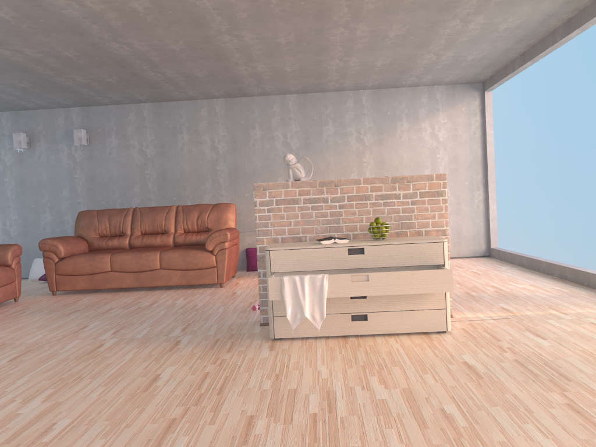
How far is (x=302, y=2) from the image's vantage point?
13.3ft

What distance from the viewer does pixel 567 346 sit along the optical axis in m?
2.94

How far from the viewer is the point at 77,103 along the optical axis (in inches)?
285

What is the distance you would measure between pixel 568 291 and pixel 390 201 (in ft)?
6.56

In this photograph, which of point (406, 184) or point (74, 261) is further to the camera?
point (74, 261)

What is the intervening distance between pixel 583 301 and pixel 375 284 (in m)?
2.05

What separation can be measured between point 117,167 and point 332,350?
18.0 feet

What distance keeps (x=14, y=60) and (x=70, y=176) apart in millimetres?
2606

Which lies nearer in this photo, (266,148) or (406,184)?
(406,184)

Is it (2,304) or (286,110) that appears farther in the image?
(286,110)

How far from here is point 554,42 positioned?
16.7ft

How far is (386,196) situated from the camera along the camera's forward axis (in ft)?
12.4

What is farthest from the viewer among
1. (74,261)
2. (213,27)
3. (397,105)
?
(397,105)

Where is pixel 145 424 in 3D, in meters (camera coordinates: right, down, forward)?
(-0.64, 0.84, 2.15)

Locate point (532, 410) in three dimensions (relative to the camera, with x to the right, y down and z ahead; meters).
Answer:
(0.95, 0.76, 2.09)

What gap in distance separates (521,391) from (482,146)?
18.3 feet

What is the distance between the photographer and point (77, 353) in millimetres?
3343

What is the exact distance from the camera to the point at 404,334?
338 centimetres

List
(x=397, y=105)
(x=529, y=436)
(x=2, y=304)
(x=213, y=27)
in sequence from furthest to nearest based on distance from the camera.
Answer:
(x=397, y=105) > (x=2, y=304) > (x=213, y=27) > (x=529, y=436)

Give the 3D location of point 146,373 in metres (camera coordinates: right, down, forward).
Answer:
(-0.83, 0.83, 2.83)

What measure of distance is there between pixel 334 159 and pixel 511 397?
545 cm

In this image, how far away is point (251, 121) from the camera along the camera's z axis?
743cm

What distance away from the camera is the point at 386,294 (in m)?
3.13
